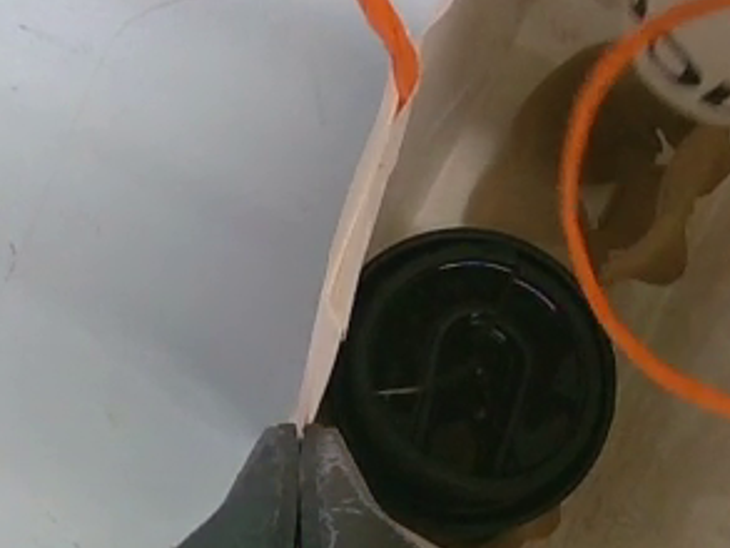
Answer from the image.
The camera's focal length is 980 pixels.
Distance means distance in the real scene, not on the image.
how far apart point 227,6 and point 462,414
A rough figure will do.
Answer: 244 millimetres.
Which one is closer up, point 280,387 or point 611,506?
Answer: Point 611,506.
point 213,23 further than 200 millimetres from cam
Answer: Yes.
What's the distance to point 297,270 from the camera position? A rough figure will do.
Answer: 415 millimetres.
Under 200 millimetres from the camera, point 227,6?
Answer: No.
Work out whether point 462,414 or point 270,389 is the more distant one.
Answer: Point 270,389.
